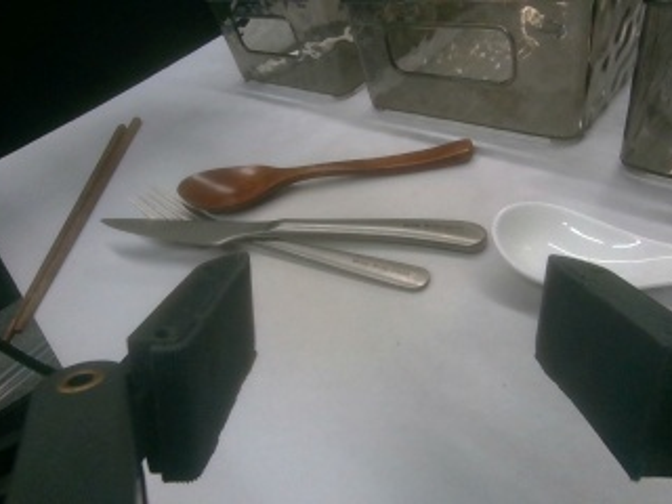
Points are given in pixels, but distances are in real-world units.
measured distance point (412, 47) to point (345, 43) = 7.8 centimetres
distance point (454, 376) to point (15, 253) = 32.1 centimetres
point (412, 47) depth (from camera) = 26.8 centimetres
closer to viewer point (326, 177) vs point (15, 253) = point (326, 177)
